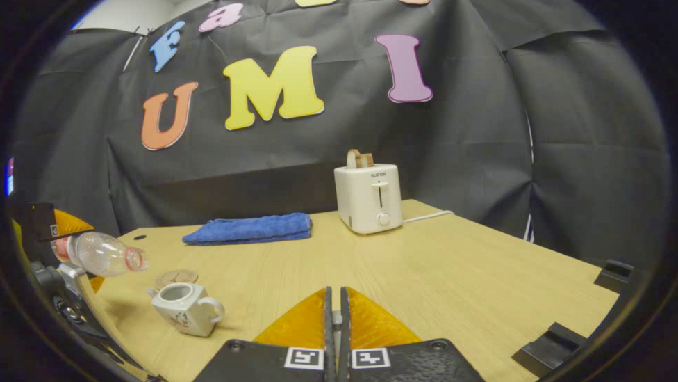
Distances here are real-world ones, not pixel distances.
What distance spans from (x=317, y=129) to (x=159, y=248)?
678mm

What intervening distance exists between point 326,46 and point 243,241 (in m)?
0.823

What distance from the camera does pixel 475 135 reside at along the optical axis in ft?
2.346

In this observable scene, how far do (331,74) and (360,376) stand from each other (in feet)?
2.877

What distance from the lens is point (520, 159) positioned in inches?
27.97

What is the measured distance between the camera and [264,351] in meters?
0.062

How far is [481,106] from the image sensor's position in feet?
2.275

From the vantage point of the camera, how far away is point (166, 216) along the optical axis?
789 millimetres

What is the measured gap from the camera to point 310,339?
0.078 m

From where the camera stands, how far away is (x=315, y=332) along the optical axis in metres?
0.085

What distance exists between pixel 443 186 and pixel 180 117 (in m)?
1.097

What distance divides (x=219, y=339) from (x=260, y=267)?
219mm

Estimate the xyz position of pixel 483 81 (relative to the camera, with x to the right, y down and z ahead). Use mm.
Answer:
(564, -498, 673)

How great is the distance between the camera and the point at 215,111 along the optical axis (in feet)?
2.506

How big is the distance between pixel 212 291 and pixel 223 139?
66.7 centimetres

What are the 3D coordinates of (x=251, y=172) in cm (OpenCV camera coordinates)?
(-31.0, -8.1, 77.5)

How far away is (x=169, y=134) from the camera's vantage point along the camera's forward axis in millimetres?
759

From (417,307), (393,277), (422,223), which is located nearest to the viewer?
(417,307)

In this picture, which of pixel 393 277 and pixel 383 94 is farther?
pixel 383 94

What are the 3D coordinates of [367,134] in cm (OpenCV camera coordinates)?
(9.8, -21.8, 75.3)

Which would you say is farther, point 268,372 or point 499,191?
point 499,191

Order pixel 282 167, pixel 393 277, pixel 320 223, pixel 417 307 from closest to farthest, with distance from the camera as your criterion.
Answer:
pixel 417 307
pixel 393 277
pixel 320 223
pixel 282 167

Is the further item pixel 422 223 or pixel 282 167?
pixel 282 167
